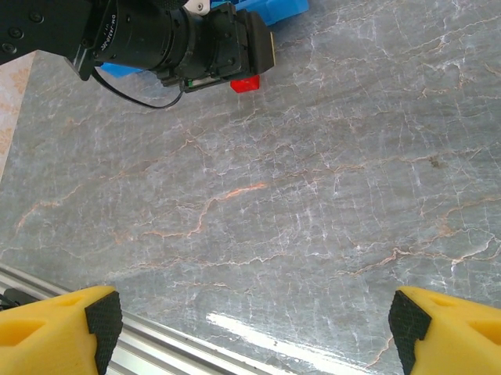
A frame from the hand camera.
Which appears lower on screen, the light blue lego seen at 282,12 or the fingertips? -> the fingertips
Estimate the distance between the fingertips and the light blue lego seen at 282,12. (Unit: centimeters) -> 35.4 centimeters
